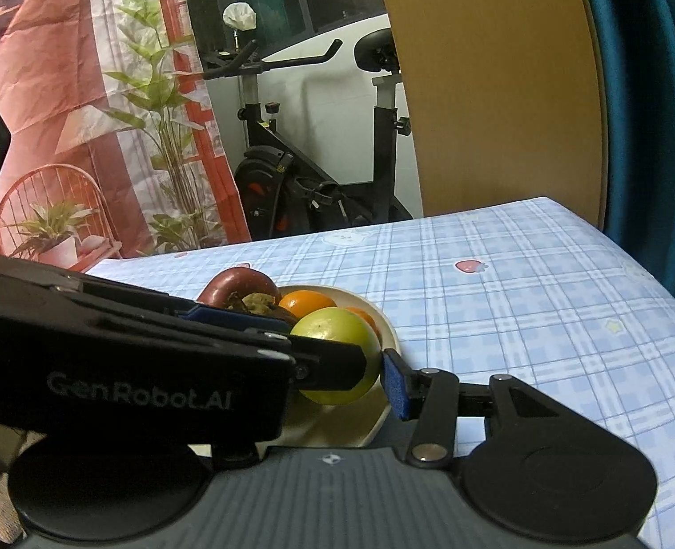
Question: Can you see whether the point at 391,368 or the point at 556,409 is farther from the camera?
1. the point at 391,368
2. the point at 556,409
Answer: 1

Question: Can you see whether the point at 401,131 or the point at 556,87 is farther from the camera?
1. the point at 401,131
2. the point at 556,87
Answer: 1

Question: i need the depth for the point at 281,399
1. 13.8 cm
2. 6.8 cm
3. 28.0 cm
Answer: 2

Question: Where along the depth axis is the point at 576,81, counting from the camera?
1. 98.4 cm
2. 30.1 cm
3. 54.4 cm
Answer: 2

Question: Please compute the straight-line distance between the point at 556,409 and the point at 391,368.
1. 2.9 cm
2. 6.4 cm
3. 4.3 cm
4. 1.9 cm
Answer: 2

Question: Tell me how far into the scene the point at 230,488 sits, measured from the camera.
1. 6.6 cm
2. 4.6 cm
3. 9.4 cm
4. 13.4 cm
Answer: 2

